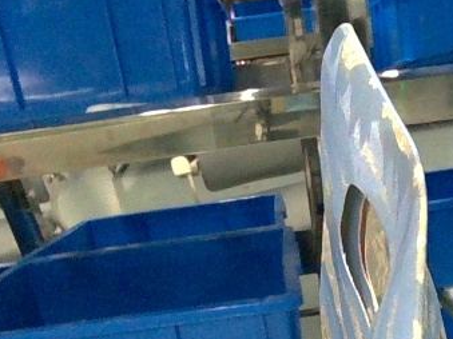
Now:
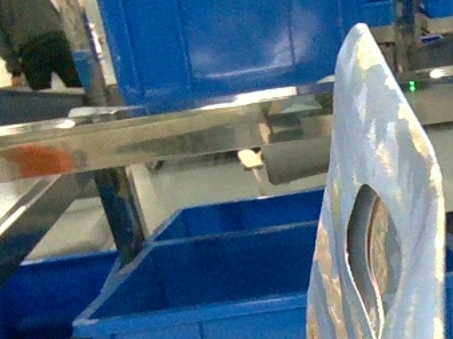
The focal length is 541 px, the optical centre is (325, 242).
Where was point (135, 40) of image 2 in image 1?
out of view
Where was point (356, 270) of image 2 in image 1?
moved
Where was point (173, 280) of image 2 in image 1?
[47, 297]
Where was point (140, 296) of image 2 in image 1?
out of view
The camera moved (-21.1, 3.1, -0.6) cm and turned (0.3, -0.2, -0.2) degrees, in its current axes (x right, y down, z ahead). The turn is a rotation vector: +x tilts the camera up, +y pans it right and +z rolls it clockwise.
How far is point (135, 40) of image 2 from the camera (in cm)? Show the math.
Same point in image 1: out of view, so can't triangulate
Depth by eye ≈ 66.6 cm
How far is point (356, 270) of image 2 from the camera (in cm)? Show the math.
Same point in image 1: it moved, so can't triangulate
Depth by eye ≈ 12.3 cm
